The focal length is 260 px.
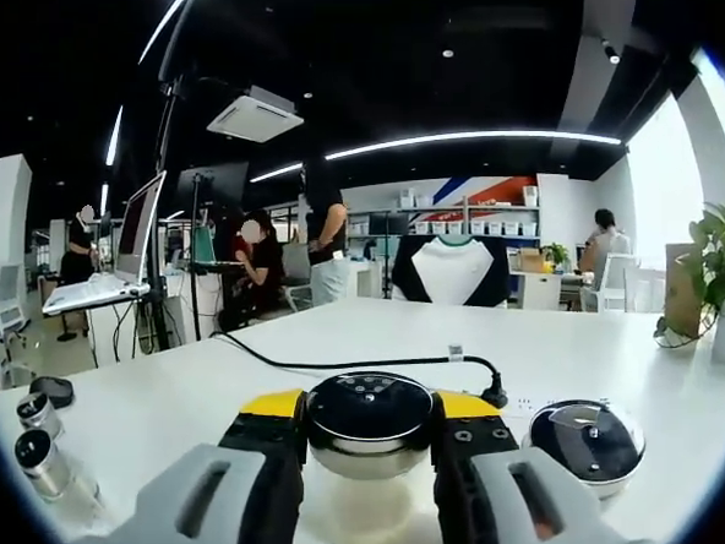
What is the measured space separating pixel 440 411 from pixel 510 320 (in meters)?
0.661

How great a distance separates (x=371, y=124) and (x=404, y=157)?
147.9 cm

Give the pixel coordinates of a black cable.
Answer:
(348, 365)

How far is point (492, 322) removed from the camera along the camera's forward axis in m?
0.614

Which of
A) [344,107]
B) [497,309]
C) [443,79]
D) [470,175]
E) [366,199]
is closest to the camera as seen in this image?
[497,309]

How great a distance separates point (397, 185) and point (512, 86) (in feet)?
11.371

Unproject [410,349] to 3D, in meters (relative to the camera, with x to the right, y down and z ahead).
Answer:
(0.090, 0.145, 0.460)

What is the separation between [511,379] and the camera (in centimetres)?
31.2

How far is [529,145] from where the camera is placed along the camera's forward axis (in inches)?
134.22

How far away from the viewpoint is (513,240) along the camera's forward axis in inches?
158.89

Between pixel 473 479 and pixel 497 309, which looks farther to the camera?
pixel 497 309

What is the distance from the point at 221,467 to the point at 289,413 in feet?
0.118

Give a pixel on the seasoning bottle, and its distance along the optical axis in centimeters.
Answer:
(370, 474), 7.7 centimeters

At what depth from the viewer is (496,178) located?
4.346m

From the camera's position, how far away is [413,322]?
2.111 feet

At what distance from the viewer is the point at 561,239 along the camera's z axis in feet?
11.665

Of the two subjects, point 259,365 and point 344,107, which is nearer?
point 259,365

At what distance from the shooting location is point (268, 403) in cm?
8.7

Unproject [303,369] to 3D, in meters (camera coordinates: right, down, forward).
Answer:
(-0.094, 0.152, 0.378)
